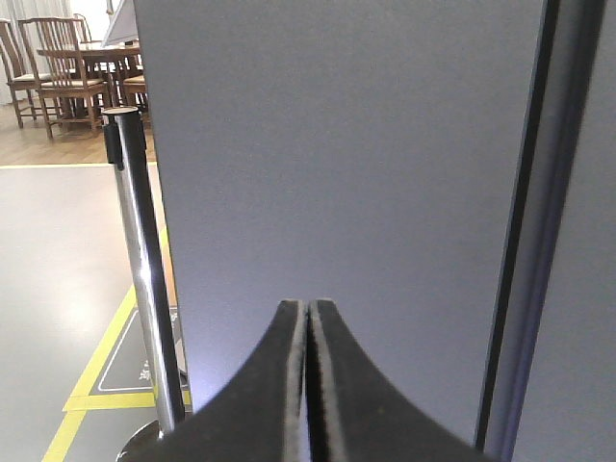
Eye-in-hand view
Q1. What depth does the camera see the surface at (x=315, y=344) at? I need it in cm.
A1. The camera is 9.6 cm from the surface at (x=315, y=344).

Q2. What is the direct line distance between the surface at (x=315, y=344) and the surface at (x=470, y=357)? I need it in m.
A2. My estimate is 0.580 m.

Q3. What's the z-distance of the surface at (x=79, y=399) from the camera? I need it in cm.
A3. It's about 147.7 cm away.

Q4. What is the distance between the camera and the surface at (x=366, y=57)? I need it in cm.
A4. Roughly 47.1 cm.

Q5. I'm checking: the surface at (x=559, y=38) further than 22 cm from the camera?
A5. Yes.

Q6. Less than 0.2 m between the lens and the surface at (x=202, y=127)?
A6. No.

